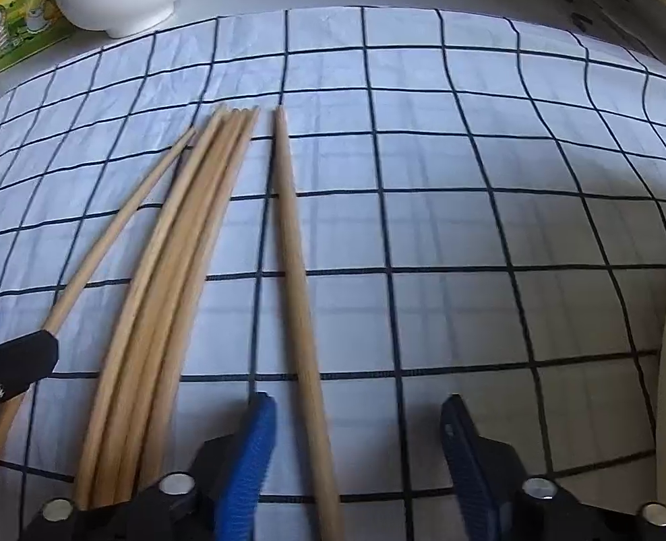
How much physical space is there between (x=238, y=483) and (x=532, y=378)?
99mm

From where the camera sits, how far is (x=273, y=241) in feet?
0.520

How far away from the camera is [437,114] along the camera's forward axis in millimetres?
198

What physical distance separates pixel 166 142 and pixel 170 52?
3.57 inches

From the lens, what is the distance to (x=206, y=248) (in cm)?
15.4

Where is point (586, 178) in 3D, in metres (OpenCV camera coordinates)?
(0.122, -0.048, 0.172)

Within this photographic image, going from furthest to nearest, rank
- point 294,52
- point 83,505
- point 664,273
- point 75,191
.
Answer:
1. point 294,52
2. point 75,191
3. point 664,273
4. point 83,505

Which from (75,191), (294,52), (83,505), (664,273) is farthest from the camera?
(294,52)

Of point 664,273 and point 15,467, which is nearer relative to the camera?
point 15,467

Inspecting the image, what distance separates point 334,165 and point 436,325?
8.5 centimetres

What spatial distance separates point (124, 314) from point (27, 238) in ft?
0.318

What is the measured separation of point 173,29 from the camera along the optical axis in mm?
236

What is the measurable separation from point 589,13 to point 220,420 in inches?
18.54

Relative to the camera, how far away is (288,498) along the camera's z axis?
109 millimetres

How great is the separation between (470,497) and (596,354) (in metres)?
0.084

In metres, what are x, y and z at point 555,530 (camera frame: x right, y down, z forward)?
(0.039, 0.046, 0.055)

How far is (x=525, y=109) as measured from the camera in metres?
0.202

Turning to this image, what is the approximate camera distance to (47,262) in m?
0.162

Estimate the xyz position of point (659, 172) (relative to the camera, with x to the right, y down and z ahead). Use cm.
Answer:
(18.1, -6.1, 17.5)

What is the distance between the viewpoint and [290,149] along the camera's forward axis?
18.7 cm

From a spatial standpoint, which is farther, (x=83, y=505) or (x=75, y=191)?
(x=75, y=191)

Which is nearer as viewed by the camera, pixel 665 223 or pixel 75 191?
pixel 665 223

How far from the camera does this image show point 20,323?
0.145m
